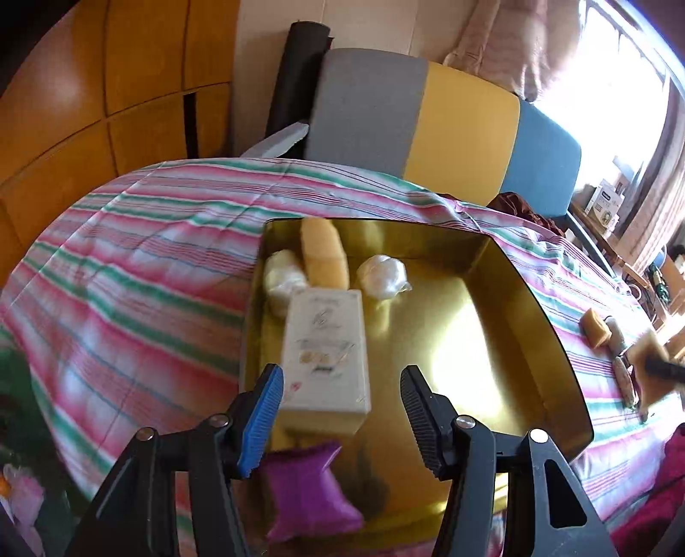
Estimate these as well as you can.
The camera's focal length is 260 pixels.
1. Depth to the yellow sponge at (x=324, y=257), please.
21.7 centimetres
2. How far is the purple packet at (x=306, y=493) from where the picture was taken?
11.5 centimetres
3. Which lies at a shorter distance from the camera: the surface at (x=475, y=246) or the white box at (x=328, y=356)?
the white box at (x=328, y=356)
